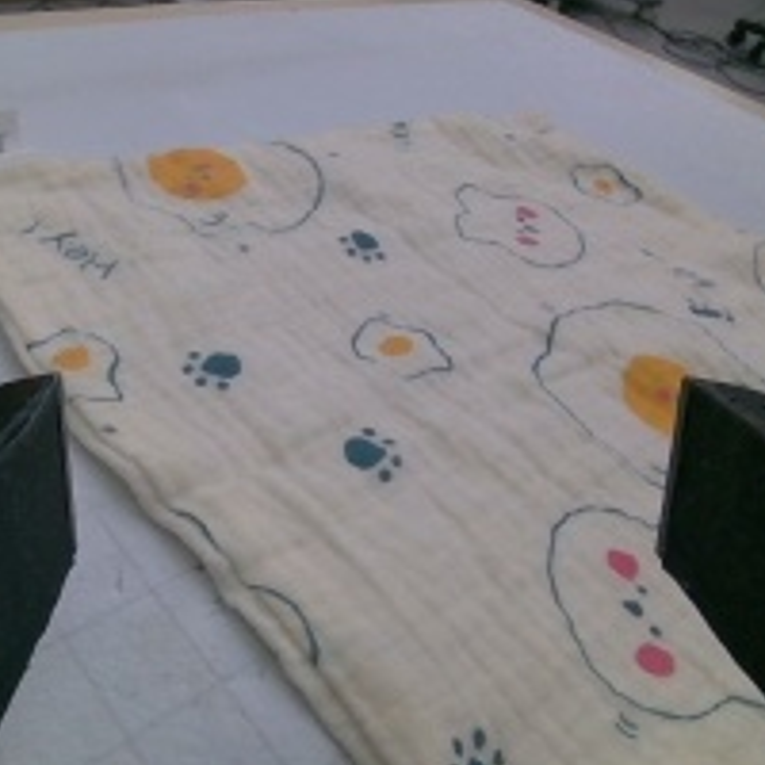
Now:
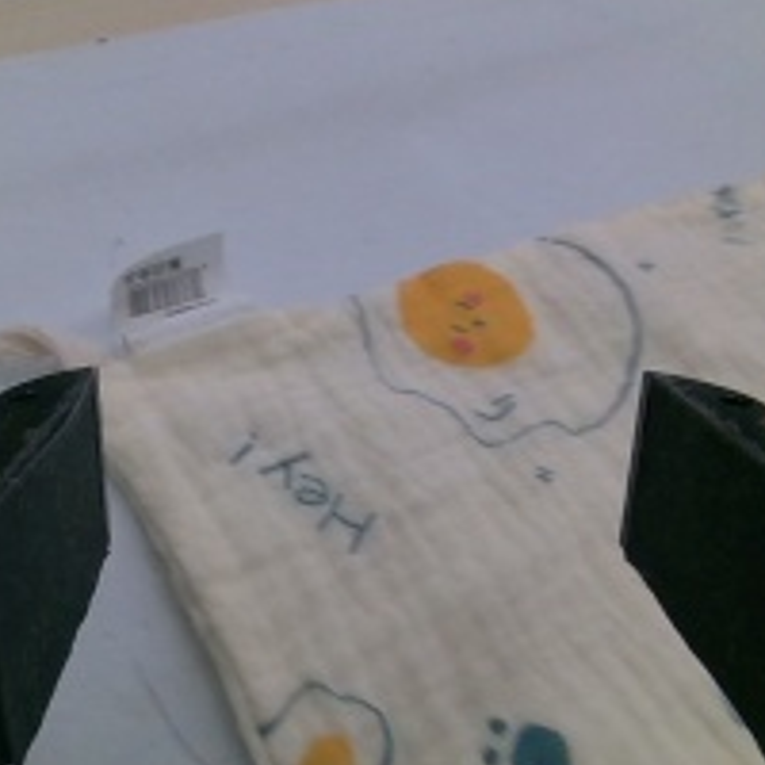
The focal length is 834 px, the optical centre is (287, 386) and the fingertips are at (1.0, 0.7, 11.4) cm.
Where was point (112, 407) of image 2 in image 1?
out of view
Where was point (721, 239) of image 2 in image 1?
[393, 148]
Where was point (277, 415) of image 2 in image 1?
[54, 212]
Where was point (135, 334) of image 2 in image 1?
out of view
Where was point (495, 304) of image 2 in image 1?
[220, 169]
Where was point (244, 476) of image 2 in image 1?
[28, 241]
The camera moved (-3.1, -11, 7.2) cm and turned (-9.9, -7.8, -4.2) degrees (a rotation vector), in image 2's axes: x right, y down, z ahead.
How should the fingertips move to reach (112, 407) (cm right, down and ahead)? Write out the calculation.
In image 1: out of view, so can't triangulate
Depth ≈ 18.2 cm
Right of the camera = (x - centre x) · depth / focal length = (112 - 287) · 18.2 / 834 = -3.8 cm
Down from the camera = (y - centre y) · depth / focal length = (407 - 386) · 18.2 / 834 = 0.5 cm
Offset = (right, down, depth) - fingertips = (-3.8, 0.5, 18.2) - (1.0, 0.7, 11.4) = (-4.8, -0.2, 6.8) cm
Would closing now pinch that exact spot? no
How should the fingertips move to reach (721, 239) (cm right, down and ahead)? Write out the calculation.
In image 1: (393, 148)
Lens distortion: small
Corrected for the turn = (393, 148) rotated by (9.9, 7.8, 4.2) degrees = (548, -14)
Disparity in y = -14 - 239 = -253 px
Pixels from centre = -14 - 386 = -400 px
Depth = (focal length · move down - pixels from centre · move ahead) / disparity = (834 · (-11) - (-400) · 7.2) / (-253) = (-9174 - (-2880)) / (-253) = -6294 / (-253) = 24.9 cm
Right of the camera = (x - centre x) · depth / focal length = (721 - 287) · 24.9 / 834 = 13.0 cm
Down from the camera = (y - centre y) · depth / focal length = (239 - 386) · 24.9 / 834 = -4.4 cm
Offset = (right, down, depth) - fingertips = (13.0, -4.4, 24.9) - (1.0, 0.7, 11.4) = (12.0, -5.1, 13.5) cm
Would closing now pinch that exact spot? no
